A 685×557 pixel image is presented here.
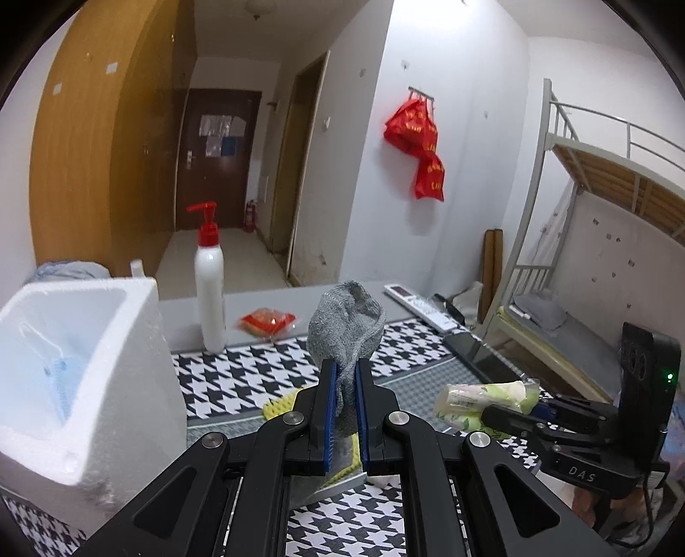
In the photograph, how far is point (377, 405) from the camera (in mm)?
89

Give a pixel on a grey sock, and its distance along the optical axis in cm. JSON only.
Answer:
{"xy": [347, 330], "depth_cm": 13.1}

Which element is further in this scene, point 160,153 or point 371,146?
point 160,153

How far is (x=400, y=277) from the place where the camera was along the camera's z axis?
1756 mm

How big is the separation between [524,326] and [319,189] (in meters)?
1.54

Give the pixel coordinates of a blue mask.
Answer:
(58,377)

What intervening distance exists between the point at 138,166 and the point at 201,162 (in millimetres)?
2009

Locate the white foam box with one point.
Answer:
(81, 377)

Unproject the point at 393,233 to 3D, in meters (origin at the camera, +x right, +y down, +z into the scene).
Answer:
(0.298, -0.392, 1.548)

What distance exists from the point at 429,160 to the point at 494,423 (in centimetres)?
149.9

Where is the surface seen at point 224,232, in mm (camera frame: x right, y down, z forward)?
(-1681, -923, 3333)

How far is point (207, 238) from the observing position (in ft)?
0.93

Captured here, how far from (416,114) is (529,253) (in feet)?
5.12

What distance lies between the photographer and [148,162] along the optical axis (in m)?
1.39

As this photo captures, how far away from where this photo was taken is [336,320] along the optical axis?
129mm

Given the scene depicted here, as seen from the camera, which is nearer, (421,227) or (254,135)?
(421,227)

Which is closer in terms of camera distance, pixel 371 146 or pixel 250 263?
pixel 371 146

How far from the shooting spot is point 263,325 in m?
0.39

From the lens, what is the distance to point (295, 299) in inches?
20.07

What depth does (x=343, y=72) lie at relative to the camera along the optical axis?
1.28m
